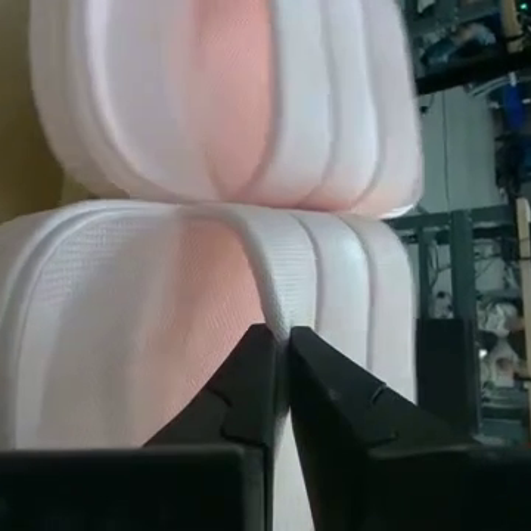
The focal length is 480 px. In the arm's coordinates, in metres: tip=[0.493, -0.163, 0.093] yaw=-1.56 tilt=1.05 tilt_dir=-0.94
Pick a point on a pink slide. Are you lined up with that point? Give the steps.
Pink slide: at (223, 115)
Spot straight below the gripper: (226, 344)
Gap right in the picture ≈ -0.001 m
Gap up in the picture ≈ 0.061 m
Picture right, in the arm's axes = (cos(yaw), sin(yaw)) = (cos(-1.56), sin(-1.56)) = (0.011, -1.000)
Picture up, in the arm's axes = (-sin(yaw), cos(yaw)) = (1.000, 0.011)
Move = gap right × picture right + gap up × picture up = -0.001 × (0.011, -1.000) + 0.061 × (1.000, 0.011) = (0.061, 0.002) m
Goal = tip + move = (0.493, -0.163) + (0.061, 0.002) = (0.554, -0.161) m
Distance to move = √(0.061² + 0.002²) = 0.061 m
Lined up (within 0.02 m)? 0.061 ≥ 0.02, so no
